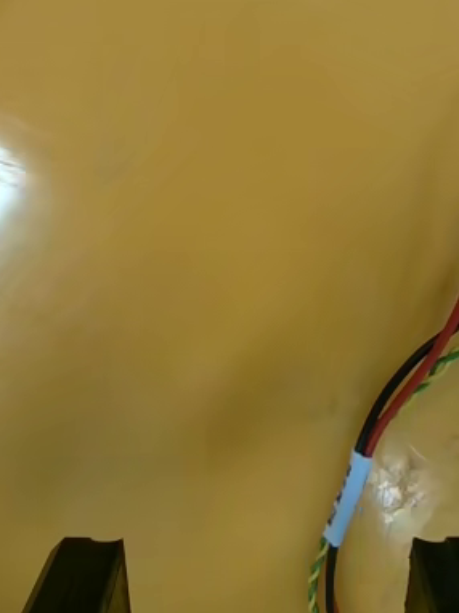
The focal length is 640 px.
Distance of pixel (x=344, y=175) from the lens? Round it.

Approx. 11 centimeters

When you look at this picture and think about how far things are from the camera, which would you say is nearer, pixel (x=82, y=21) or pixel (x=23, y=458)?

Pixel (x=82, y=21)

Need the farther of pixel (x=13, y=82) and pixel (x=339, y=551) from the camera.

Pixel (x=339, y=551)

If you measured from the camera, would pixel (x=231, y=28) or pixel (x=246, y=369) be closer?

Pixel (x=231, y=28)

